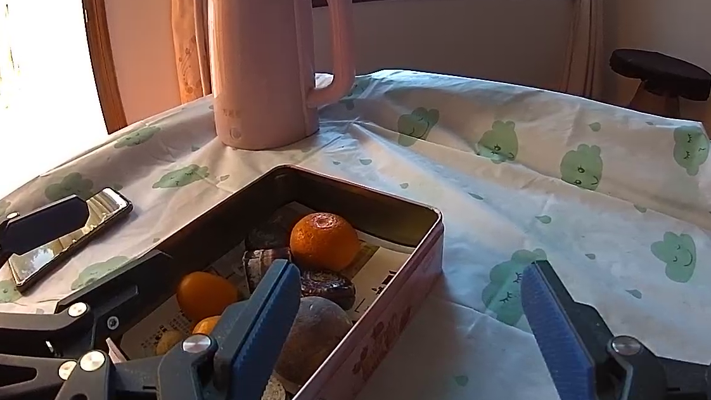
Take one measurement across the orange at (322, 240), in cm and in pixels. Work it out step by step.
Actual size ≈ 4.8 cm
Endpoints: (290, 238), (360, 244)
Apparent size = √((360 - 290)² + (244 - 238)²) = 70 px
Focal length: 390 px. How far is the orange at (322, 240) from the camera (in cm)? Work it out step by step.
Distance from the camera = focal length × actual size / apparent size = 390 × 4.8 / 70 = 26.7 cm
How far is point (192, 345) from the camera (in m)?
0.07
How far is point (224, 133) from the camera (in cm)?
43.8
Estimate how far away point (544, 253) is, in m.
0.27
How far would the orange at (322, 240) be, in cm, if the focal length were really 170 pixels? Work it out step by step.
Distance from the camera = focal length × actual size / apparent size = 170 × 4.8 / 70 = 11.7 cm
